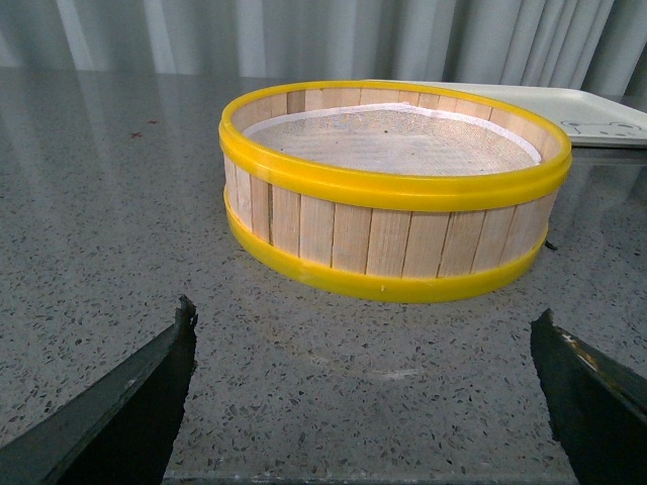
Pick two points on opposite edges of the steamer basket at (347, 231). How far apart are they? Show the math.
Physical size: about 17.7 cm
Edge pixels: (225, 173), (550, 209)
Size in pixels = sqrt((550 - 225)^2 + (209 - 173)^2) = 327 px
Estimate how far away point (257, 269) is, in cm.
22.3
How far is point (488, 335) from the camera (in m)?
0.19
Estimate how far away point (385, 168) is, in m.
0.28
